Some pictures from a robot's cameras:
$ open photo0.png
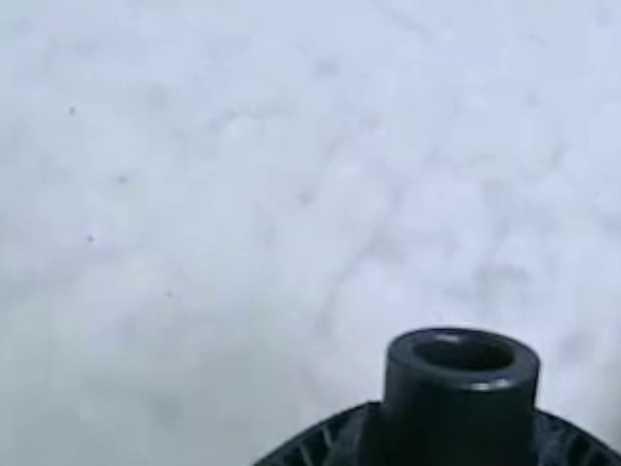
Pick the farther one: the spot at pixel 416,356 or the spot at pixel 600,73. the spot at pixel 600,73
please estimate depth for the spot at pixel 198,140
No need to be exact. roughly 23 cm
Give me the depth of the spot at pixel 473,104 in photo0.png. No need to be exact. roughly 24 cm
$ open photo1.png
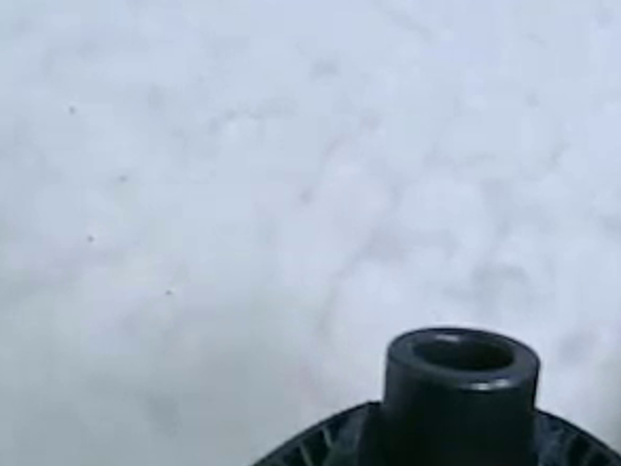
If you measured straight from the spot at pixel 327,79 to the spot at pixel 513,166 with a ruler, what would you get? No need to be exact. roughly 5 cm
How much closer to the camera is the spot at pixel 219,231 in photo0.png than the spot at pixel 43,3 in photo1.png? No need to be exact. 3 cm
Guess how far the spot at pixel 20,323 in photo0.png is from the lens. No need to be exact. roughly 20 cm
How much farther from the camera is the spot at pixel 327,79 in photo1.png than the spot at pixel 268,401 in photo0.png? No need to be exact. 5 cm
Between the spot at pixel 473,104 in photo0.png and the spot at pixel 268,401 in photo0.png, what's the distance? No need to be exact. roughly 10 cm
